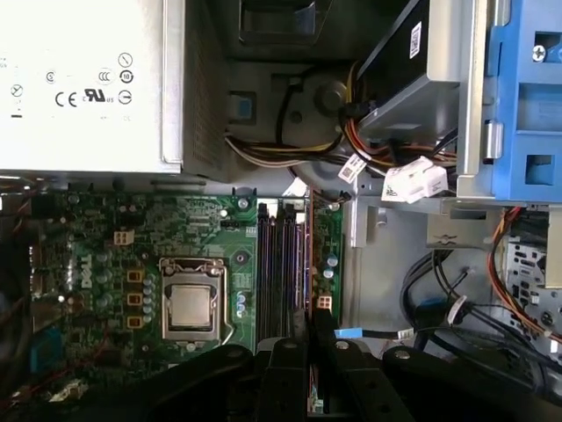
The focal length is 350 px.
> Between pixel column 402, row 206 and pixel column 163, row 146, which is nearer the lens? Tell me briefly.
Looks like pixel column 163, row 146.
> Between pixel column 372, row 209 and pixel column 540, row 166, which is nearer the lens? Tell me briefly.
Looks like pixel column 540, row 166.
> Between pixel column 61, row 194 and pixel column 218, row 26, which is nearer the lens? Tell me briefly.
Looks like pixel column 218, row 26.
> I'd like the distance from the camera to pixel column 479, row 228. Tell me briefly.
Estimated at 9.4 inches.
